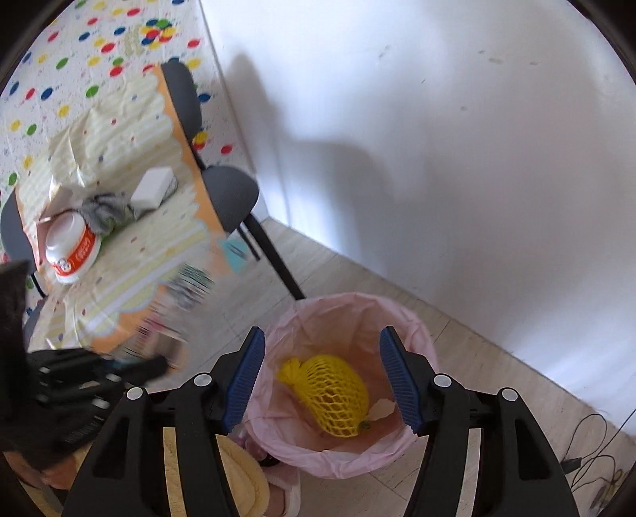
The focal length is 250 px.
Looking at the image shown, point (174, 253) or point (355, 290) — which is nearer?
point (174, 253)

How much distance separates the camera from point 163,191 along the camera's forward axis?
1.410ft

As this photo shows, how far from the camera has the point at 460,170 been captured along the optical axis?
363mm

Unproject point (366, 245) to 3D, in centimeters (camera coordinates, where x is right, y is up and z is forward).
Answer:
(13.8, 7.9, 73.6)

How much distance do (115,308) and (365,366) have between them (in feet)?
1.507

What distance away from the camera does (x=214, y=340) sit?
28.96 inches

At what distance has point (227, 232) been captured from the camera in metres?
0.293

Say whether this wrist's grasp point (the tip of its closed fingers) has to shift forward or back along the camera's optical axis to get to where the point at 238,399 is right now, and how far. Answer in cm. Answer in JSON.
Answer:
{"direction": "back", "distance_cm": 5.5}

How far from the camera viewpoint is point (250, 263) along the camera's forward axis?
960mm

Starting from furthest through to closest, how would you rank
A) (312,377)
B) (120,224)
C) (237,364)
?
1. (120,224)
2. (312,377)
3. (237,364)

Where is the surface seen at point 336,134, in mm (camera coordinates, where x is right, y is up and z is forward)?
(38, 333, 530)

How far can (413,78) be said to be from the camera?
0.989 feet

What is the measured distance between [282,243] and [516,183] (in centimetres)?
87.0

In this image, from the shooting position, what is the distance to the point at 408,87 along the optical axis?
32.1 centimetres

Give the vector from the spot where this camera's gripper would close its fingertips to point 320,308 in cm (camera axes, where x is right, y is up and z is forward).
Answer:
(-0.1, -2.6, 27.0)

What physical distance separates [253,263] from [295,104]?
620mm

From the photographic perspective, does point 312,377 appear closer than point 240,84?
Yes

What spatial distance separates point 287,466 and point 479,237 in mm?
614

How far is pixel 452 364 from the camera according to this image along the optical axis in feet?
1.785

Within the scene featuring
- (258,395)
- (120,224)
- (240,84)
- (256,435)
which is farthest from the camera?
(240,84)

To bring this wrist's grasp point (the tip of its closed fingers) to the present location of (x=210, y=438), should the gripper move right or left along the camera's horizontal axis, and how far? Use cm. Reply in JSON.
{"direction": "left", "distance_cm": 3.1}

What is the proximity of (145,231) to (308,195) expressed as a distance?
1.849 ft

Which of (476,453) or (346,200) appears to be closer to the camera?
(476,453)

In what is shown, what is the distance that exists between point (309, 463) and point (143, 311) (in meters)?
0.285

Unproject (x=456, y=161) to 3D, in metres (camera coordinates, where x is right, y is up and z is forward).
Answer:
(0.243, 0.197, 0.357)

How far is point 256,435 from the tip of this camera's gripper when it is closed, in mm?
240

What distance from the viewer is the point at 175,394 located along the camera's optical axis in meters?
0.062
